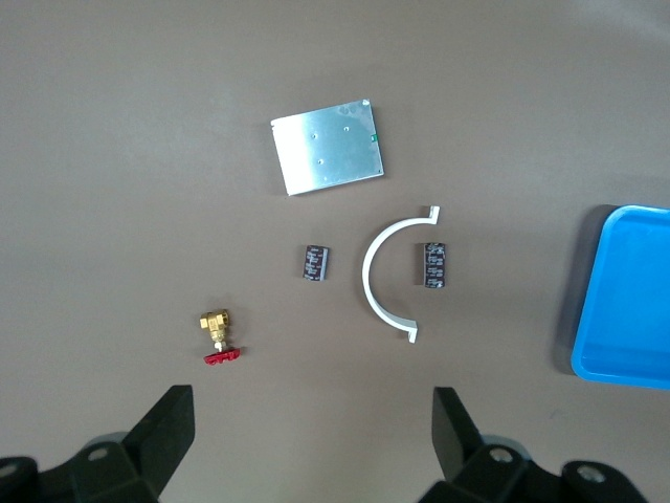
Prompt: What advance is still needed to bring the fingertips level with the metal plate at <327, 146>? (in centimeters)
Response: 37.9 centimeters

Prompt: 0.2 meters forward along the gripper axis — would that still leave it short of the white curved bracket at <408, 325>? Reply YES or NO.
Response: YES

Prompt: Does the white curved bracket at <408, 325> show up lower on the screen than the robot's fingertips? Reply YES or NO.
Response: NO

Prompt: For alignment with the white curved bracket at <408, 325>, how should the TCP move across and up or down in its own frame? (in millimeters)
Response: 112 millimeters to the right, 76 millimeters down

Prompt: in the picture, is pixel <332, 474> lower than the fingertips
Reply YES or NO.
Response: YES

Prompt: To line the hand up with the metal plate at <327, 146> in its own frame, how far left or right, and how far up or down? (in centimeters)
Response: 0.5 centimeters to the left, 17.2 centimeters up

